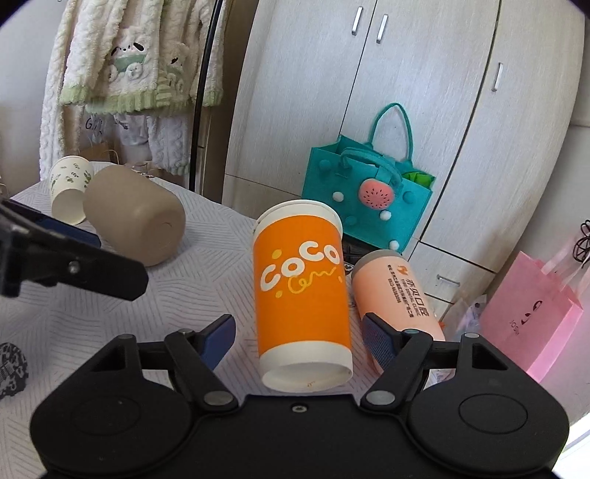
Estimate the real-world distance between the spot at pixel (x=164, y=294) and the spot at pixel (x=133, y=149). 1246 millimeters
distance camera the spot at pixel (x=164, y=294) 214 millimeters
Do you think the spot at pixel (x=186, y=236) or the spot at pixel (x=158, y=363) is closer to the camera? the spot at pixel (x=158, y=363)
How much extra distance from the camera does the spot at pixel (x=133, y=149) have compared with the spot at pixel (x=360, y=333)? 860 millimeters
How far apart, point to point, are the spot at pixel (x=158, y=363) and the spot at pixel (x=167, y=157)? 1002 millimeters
